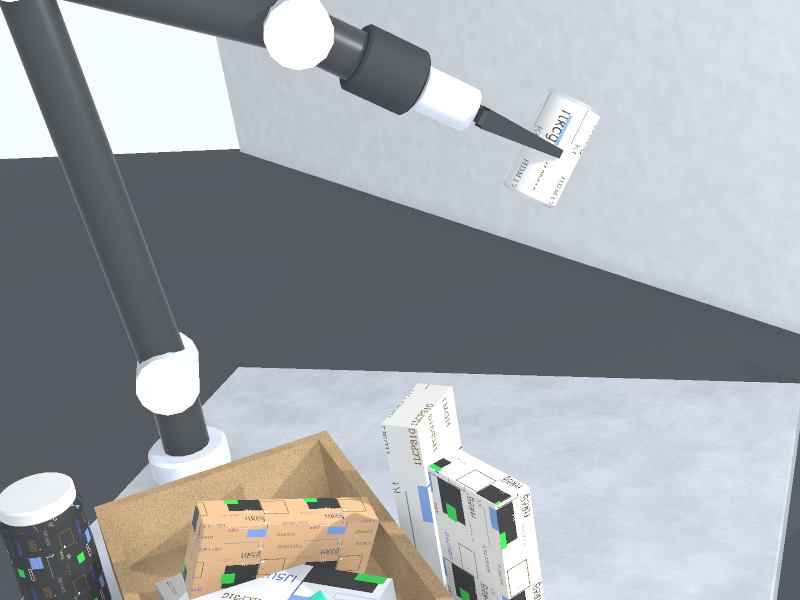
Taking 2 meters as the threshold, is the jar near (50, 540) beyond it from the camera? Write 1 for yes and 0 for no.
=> 0
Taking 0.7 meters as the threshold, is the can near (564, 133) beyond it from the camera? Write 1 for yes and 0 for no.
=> 1
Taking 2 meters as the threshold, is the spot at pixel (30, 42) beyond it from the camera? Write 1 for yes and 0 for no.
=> 0
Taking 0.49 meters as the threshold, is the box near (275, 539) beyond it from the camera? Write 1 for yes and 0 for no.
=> 1
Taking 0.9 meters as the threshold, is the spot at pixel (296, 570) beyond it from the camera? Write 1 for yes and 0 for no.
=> 1
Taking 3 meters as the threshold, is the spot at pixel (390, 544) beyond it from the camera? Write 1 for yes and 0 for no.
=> 0
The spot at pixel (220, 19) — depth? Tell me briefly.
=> Approximately 1.28 meters.
